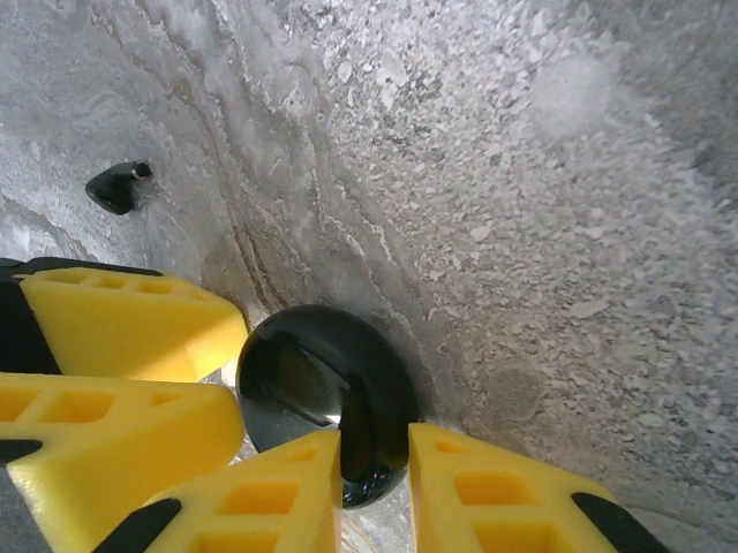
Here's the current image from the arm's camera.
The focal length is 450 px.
Please say distance from gripper finger tip until the marble located at x=492, y=177.
(A) 0.125 m
(B) 0.059 m
(C) 0.013 m
(D) 0.028 m
B
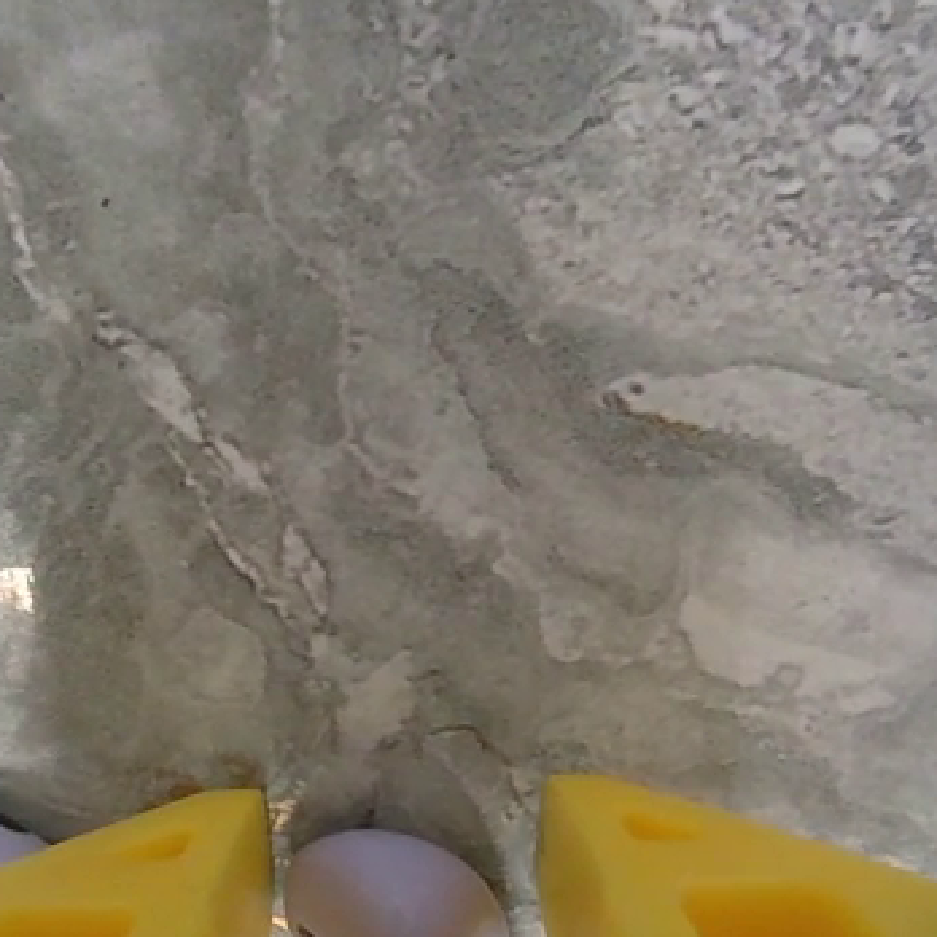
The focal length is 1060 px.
Please say distance from gripper finger tip until the pale lilac earbud located at x=394, y=916.
0.009 m
